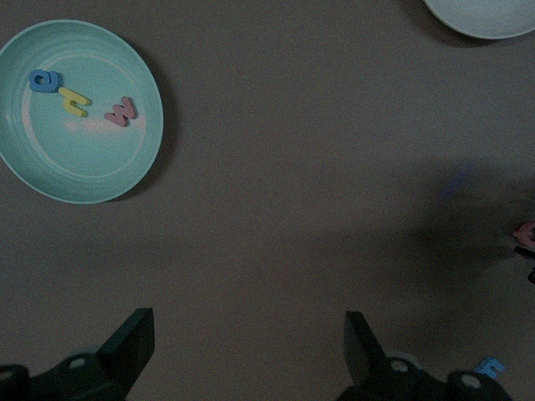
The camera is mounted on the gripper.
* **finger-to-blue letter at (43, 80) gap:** 38.5cm
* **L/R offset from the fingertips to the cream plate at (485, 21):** right by 24.7cm
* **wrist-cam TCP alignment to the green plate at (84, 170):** left by 21.4cm, up by 8.2cm
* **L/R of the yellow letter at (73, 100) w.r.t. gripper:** left
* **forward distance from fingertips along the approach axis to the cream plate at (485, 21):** 21.3cm
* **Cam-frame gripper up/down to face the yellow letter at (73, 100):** up
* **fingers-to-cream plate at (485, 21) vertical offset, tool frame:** up by 24.6cm
